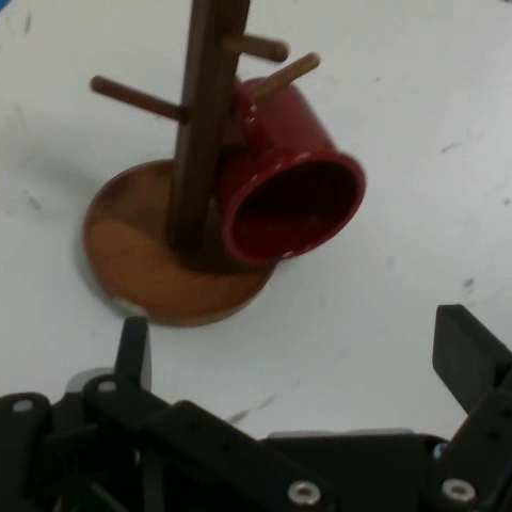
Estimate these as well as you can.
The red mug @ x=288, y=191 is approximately 95 mm in width.
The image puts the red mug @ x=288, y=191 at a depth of 459 mm.
